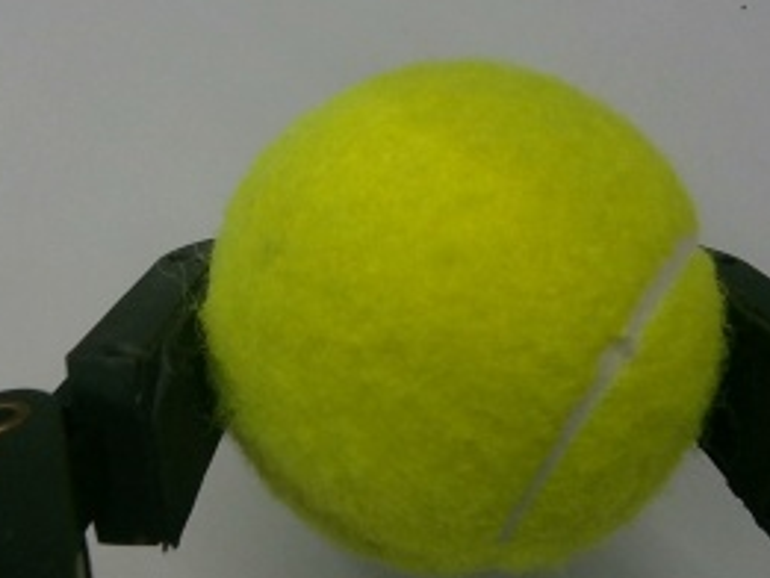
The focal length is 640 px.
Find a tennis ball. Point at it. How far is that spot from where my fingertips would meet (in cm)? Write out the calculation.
Where the fingertips would meet: pixel (441, 281), depth: about 11.2 cm
Tennis ball: pixel (464, 305), depth: about 6.3 cm
Ahead = object depth - fingertip depth = 6.3 - 11.2 = -4.9 cm
Right of the fingertips: about -0.2 cm
Down from the fingertips: about -0.1 cm
Distance = sqrt(ahead^2 + right^2 + down^2) = sqrt((-4.9)^2 + (-0.2)^2 + (-0.1)^2) = 4.9 cm
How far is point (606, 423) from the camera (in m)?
0.066
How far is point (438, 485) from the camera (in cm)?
6.5
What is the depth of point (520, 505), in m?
0.066
